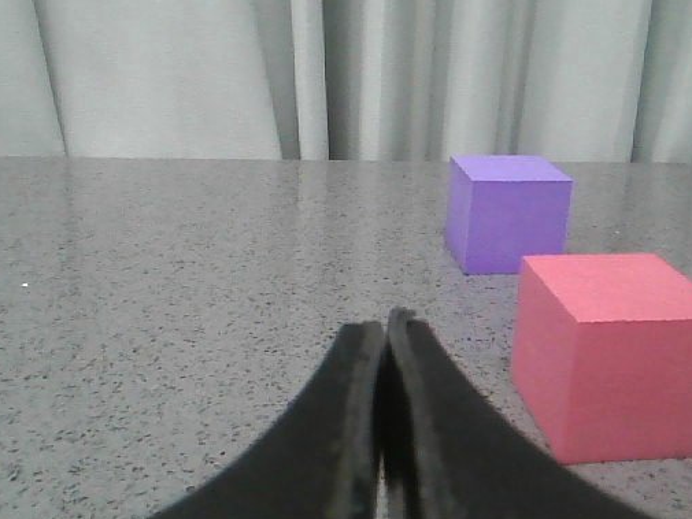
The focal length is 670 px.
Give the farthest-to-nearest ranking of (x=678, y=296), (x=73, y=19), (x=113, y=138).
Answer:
1. (x=113, y=138)
2. (x=73, y=19)
3. (x=678, y=296)

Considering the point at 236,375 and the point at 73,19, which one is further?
the point at 73,19

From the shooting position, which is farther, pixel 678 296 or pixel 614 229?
pixel 614 229

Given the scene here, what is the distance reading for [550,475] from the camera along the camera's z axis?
0.234 ft

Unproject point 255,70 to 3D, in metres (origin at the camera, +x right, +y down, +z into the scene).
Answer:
(-0.084, -0.175, 0.617)

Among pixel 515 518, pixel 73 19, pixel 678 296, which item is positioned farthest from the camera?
pixel 73 19

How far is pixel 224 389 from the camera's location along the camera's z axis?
29.4cm

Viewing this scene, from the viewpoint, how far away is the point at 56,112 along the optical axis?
626mm

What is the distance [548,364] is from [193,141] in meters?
0.47

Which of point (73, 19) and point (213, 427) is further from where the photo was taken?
point (73, 19)

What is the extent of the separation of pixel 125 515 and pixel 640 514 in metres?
0.20

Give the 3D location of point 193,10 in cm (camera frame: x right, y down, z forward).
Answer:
(-13.5, -22.2, 59.3)

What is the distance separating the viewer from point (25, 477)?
0.24m

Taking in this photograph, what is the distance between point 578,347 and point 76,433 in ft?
0.62

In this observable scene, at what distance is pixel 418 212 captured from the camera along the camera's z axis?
1.669 ft

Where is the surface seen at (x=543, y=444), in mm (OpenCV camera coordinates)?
(76, 70, 260)

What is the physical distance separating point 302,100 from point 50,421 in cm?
42.0

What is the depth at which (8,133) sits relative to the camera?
24.63 inches

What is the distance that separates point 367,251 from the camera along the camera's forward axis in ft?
1.43

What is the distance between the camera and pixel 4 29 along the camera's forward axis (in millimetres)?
587

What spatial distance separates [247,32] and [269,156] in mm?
118

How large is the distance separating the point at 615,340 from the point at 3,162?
0.56 meters

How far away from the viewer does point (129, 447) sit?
0.26 m
